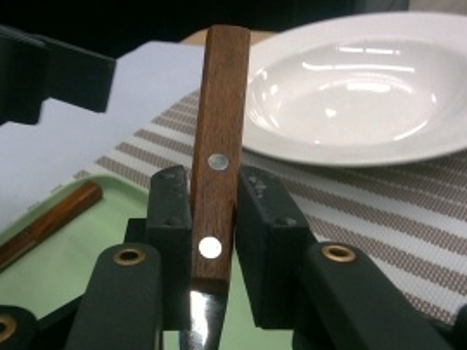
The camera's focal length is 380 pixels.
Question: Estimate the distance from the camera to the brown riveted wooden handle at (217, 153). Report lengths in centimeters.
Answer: Around 10.1 centimeters.

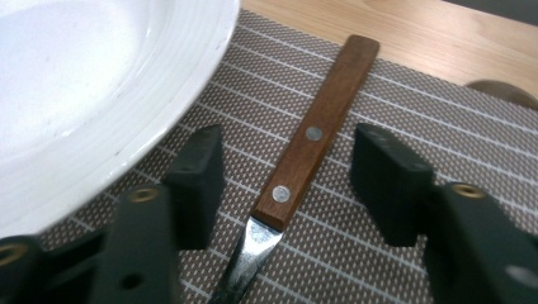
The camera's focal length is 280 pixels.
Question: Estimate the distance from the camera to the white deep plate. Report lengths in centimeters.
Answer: Around 12.5 centimeters.

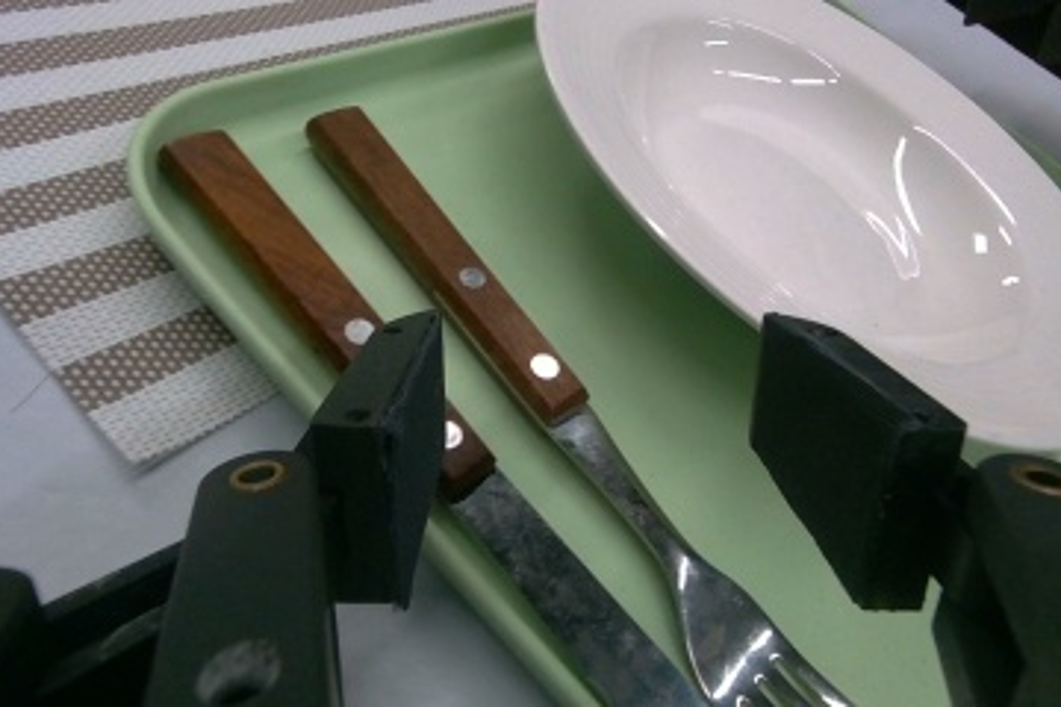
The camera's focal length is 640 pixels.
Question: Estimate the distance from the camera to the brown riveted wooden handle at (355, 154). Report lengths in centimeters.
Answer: Around 15.7 centimeters.

